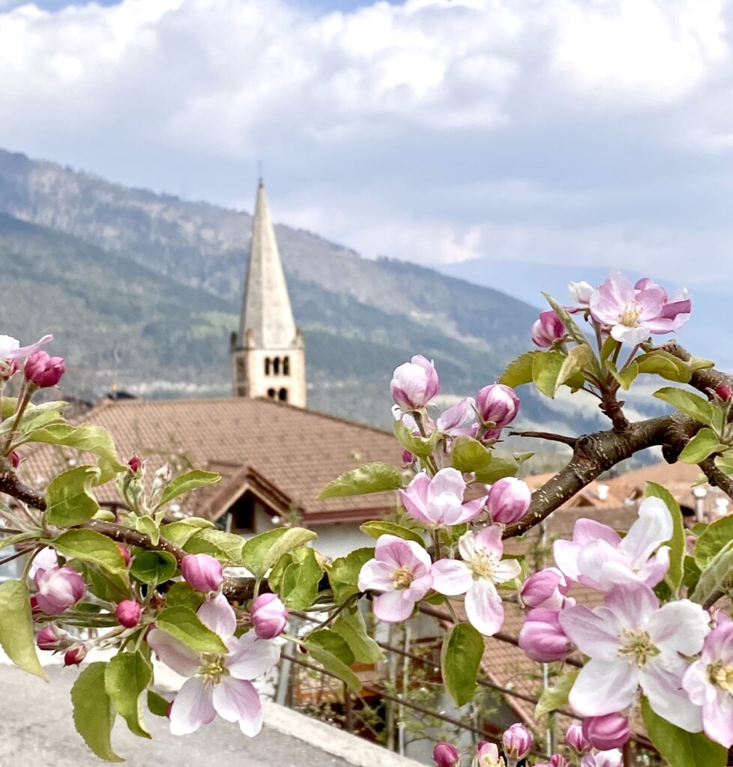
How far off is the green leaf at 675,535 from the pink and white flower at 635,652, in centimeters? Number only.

3.9

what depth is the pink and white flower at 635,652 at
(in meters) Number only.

0.463

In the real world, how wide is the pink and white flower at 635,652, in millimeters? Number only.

41

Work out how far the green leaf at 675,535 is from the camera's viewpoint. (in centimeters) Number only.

46.4

